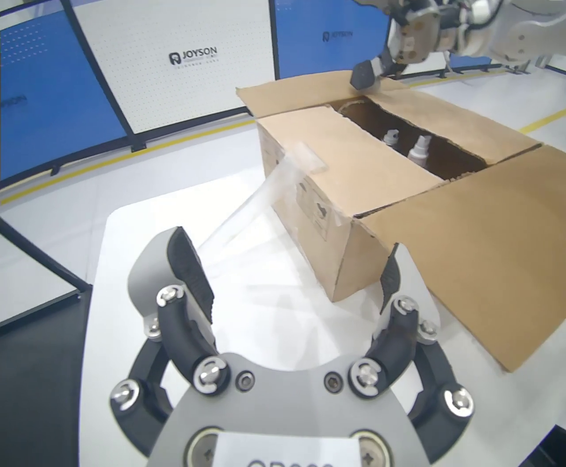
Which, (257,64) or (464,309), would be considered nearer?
(464,309)

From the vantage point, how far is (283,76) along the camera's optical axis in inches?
85.88

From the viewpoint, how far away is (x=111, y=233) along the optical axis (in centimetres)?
39.4

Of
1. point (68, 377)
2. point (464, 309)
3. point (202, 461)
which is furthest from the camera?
point (68, 377)

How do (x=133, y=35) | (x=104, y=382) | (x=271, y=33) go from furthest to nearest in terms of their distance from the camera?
(x=271, y=33) → (x=133, y=35) → (x=104, y=382)

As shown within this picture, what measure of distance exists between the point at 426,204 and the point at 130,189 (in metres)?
1.948

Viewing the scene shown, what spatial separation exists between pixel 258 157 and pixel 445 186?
171.0 cm

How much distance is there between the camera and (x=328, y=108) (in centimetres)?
31.6

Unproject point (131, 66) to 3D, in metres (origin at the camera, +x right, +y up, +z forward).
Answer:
(-1.264, 1.357, 1.605)

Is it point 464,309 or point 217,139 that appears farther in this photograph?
point 217,139

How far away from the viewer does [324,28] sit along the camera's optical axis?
6.726 feet

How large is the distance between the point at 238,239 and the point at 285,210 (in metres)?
0.098

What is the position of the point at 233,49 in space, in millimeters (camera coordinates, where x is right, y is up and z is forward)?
(-489, 1673, 1835)

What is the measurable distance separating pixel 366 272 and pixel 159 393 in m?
0.242

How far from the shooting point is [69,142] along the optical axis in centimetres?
172.2

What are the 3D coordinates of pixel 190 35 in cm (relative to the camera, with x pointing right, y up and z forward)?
(-80.0, 164.5, 164.2)

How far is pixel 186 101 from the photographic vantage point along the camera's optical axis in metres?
1.936

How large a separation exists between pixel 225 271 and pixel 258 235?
8.4 cm

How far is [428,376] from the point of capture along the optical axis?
71 mm

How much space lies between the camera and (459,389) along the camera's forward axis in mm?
61

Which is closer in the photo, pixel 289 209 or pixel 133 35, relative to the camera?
pixel 289 209

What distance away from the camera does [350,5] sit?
78.40 inches

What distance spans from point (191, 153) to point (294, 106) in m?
1.834
